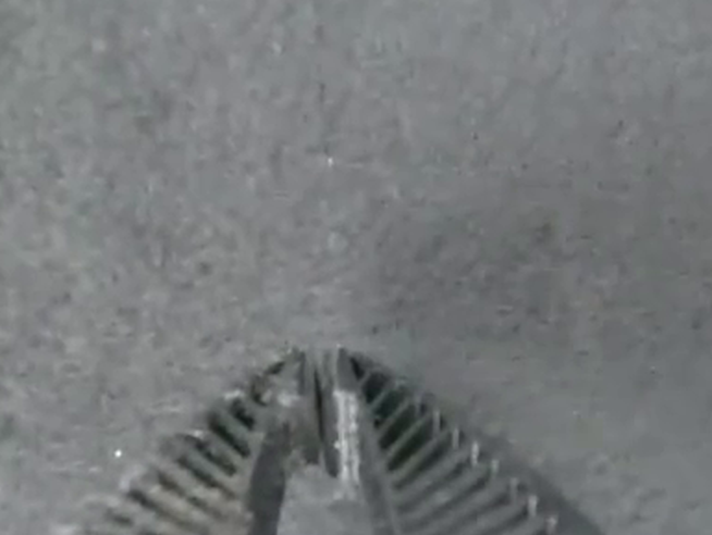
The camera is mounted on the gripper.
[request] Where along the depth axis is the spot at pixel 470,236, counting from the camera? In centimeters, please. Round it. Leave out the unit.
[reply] 13
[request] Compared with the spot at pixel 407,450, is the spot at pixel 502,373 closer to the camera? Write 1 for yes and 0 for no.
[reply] 0
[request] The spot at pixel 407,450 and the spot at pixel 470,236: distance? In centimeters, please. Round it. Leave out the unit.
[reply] 4
